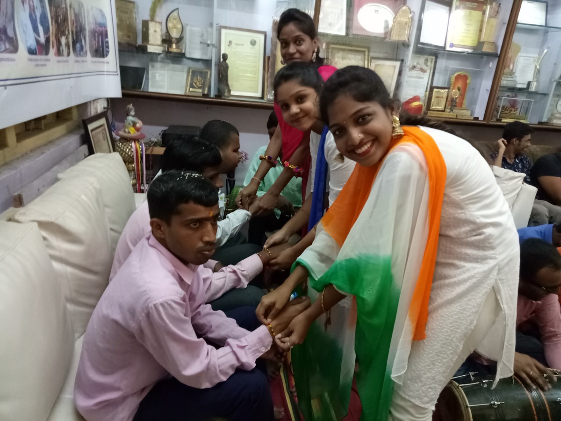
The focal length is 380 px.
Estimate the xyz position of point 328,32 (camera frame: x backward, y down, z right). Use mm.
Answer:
(-2922, -1381, 371)

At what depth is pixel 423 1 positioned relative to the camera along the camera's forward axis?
9.86 feet

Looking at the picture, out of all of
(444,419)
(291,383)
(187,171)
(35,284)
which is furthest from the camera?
(291,383)

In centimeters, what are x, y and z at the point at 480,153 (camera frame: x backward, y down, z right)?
(-105, -16, 55)

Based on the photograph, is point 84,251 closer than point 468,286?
No

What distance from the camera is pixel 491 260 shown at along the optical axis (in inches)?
36.5

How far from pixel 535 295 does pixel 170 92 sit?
2613 millimetres

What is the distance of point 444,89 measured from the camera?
10.7ft

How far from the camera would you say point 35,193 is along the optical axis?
1464 mm

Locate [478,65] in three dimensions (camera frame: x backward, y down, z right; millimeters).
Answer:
(-3307, -1272, 1731)

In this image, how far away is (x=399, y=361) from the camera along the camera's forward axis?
0.94 m

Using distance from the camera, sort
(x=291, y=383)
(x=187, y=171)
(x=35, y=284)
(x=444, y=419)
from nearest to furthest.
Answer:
(x=35, y=284), (x=187, y=171), (x=444, y=419), (x=291, y=383)

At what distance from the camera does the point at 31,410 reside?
0.81 meters

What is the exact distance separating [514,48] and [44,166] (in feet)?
12.1

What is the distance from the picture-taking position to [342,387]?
47.8 inches

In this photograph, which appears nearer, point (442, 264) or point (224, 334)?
point (442, 264)

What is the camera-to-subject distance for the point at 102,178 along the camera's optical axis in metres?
1.55

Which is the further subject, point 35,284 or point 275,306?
point 275,306

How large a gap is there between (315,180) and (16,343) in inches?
41.1

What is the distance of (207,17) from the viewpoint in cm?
282

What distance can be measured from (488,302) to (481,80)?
2966 mm

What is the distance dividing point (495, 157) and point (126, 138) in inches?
113

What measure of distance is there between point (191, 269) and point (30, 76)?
92 cm
